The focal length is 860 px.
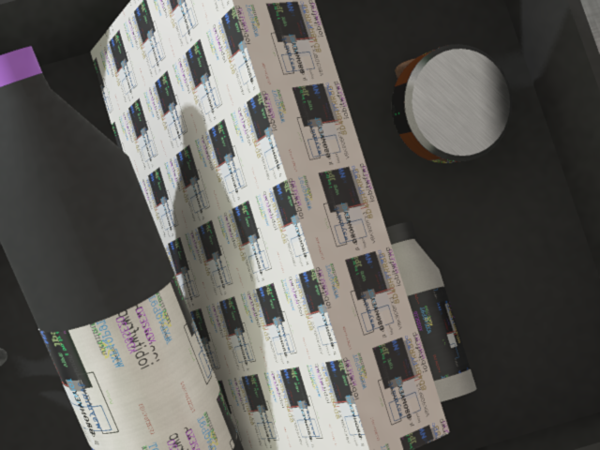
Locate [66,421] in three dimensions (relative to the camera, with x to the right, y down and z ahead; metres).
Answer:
(-0.177, 0.149, 0.655)

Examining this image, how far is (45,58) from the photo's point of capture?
687mm

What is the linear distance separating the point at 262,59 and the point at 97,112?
25.9 cm

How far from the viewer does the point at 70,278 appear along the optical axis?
484 mm

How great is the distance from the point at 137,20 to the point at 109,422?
0.852ft

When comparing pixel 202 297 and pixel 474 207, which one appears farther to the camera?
pixel 474 207

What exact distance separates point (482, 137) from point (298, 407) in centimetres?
25.0

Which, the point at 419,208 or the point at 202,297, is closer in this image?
the point at 202,297

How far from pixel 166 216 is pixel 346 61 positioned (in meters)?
0.21

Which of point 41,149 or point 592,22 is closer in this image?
point 41,149

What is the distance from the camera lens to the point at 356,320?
0.47 metres

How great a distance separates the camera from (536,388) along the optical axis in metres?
0.65

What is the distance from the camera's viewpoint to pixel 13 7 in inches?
23.36

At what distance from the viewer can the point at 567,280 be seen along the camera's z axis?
66.6cm

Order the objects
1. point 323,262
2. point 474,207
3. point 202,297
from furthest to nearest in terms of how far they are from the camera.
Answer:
point 474,207 → point 202,297 → point 323,262

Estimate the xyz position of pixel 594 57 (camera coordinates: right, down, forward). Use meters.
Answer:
(0.195, -0.111, 0.572)

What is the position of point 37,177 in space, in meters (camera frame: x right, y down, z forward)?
(-0.144, -0.026, 0.475)

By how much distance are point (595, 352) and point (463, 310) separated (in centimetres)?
10.4

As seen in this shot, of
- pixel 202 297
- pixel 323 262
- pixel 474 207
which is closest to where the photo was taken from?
pixel 323 262

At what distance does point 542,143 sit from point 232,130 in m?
0.29

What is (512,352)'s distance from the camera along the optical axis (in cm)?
65.9

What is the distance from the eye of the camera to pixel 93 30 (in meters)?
0.66

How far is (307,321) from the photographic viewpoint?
1.565 feet
